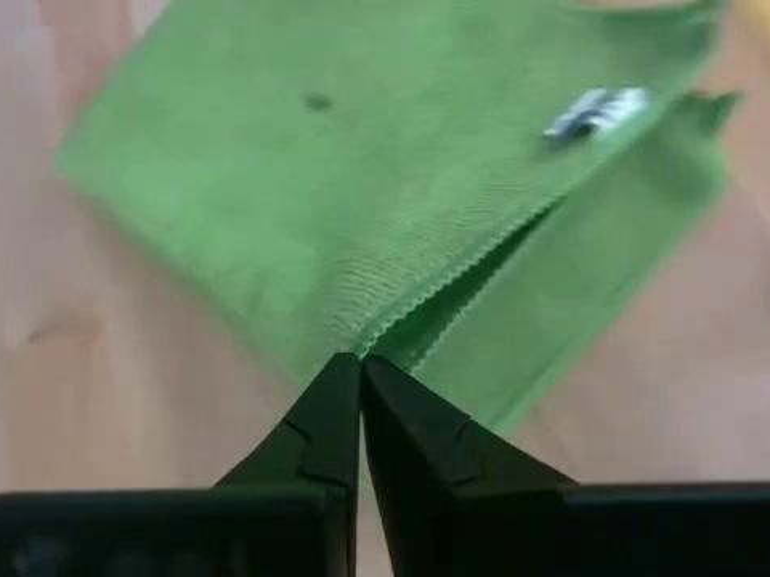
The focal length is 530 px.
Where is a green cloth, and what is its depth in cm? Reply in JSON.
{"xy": [308, 146], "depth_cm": 19.0}
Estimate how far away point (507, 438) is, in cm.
15.8
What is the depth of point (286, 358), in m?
0.170
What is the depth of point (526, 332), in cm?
16.1
